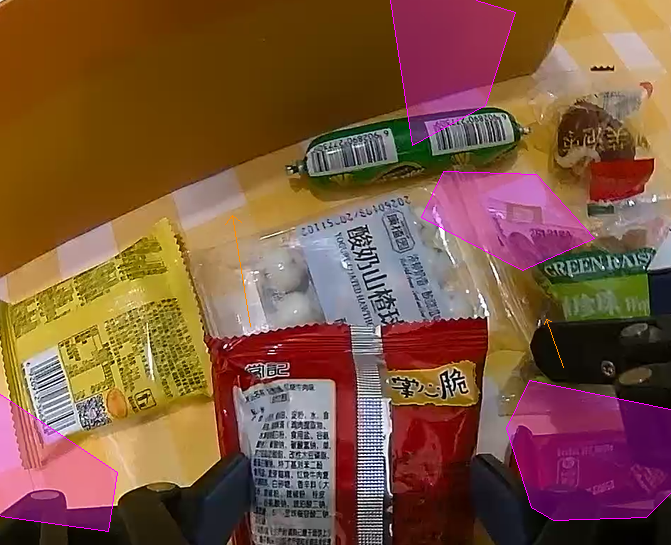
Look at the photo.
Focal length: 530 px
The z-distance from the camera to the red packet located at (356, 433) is 141 mm.
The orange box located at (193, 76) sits 158 mm from the camera.
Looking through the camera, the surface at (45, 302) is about 183 mm away.
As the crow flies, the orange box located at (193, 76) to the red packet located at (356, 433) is 120 mm.
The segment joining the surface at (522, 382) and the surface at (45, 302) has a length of 179 mm.
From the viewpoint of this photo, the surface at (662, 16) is 241 mm away.
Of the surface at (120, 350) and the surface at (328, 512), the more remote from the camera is the surface at (120, 350).
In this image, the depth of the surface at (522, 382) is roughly 174 mm.
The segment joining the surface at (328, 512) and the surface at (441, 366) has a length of 54 mm.
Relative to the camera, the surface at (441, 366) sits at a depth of 153 mm.
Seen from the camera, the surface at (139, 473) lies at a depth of 171 mm.
